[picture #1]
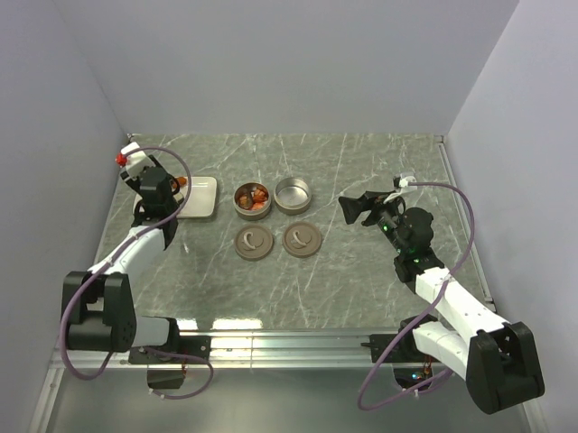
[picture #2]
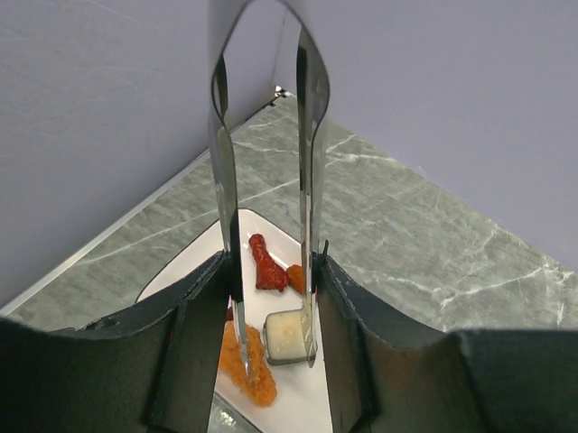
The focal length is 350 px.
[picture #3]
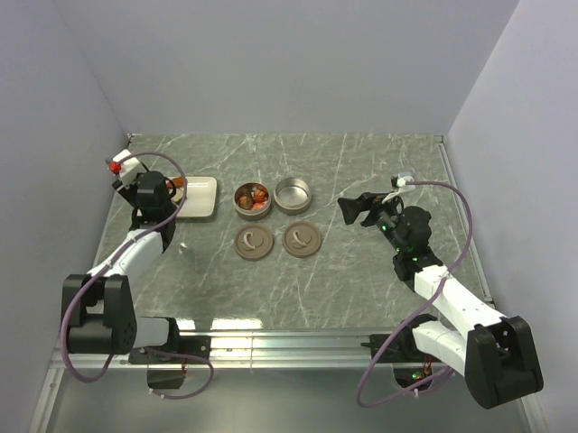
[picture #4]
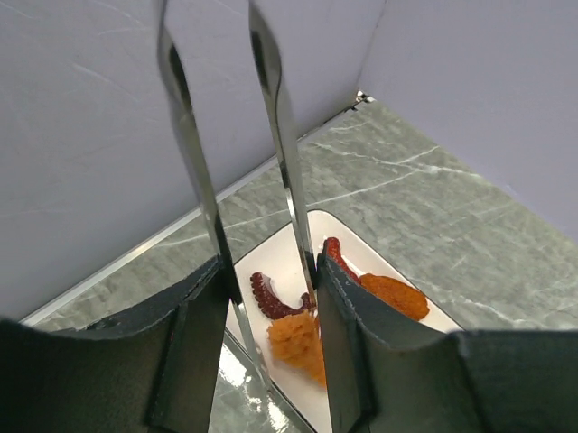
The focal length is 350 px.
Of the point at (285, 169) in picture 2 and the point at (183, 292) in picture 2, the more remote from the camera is the point at (285, 169) in picture 2.
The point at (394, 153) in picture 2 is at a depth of 0.50 meters.
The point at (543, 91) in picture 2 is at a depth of 0.35 meters.
